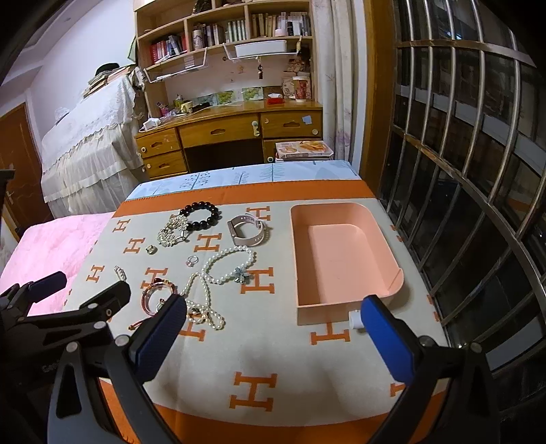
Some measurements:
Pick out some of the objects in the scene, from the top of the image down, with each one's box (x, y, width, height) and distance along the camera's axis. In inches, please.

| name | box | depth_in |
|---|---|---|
| paper cup | [292, 76, 17, 26] | 39.9 |
| wooden desk | [135, 101, 187, 78] | 44.0 |
| black bead bracelet | [179, 201, 40, 30] | 14.7 |
| pink plastic tray | [291, 203, 113, 122] | 11.7 |
| white pearl necklace | [182, 246, 73, 84] | 9.7 |
| silver ring | [186, 255, 13, 12] | 12.7 |
| white plastic cylinder | [348, 310, 16, 19] | 7.8 |

